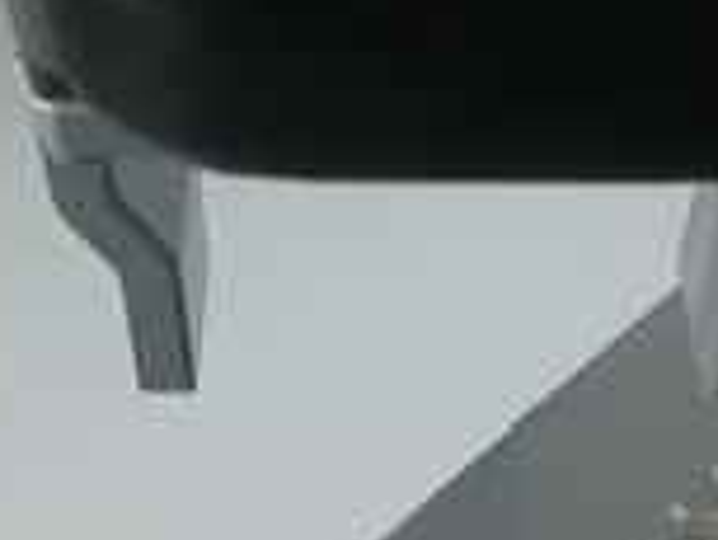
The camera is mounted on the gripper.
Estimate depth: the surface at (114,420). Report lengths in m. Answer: 0.389 m
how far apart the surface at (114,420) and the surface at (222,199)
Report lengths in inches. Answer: 3.9 in
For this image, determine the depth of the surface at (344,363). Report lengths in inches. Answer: 16.2 in
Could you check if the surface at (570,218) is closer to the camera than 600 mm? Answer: yes
